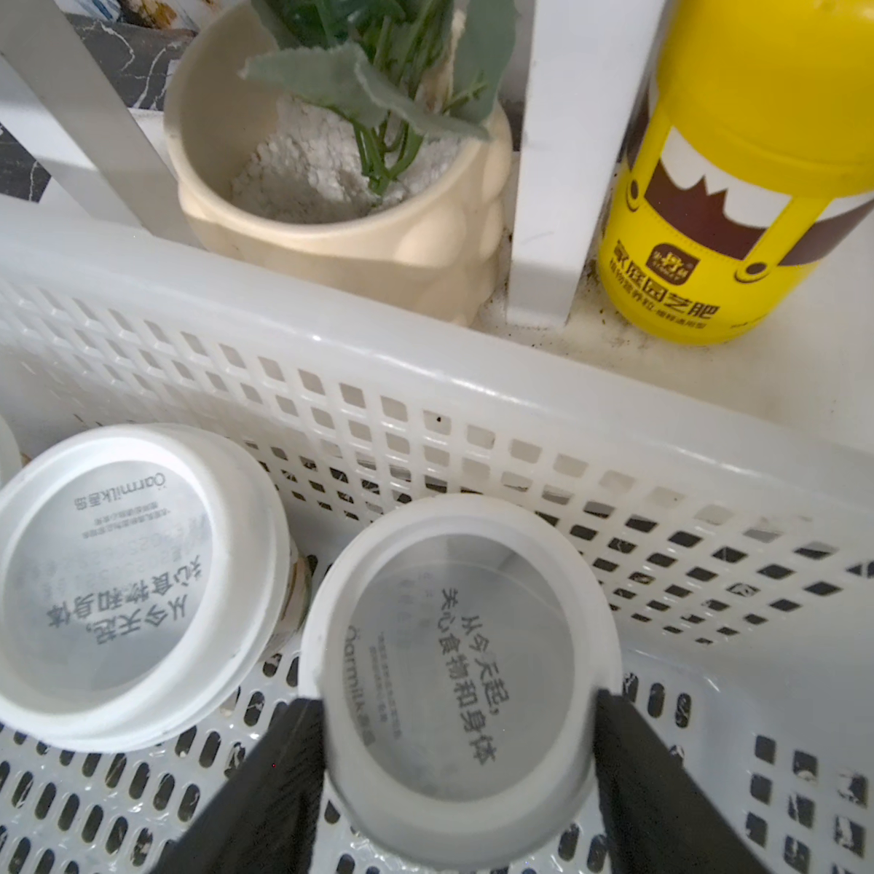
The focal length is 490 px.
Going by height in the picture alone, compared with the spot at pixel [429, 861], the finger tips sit higher.
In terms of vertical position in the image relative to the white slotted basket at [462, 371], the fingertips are further down.
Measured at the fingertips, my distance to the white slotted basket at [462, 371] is 64 mm.
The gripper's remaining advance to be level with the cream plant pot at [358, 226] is 67 mm.
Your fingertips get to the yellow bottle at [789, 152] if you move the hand 76 mm to the right, 93 mm up and 69 mm forward.
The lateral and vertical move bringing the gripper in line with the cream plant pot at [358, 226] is 26 mm to the left and 78 mm up.
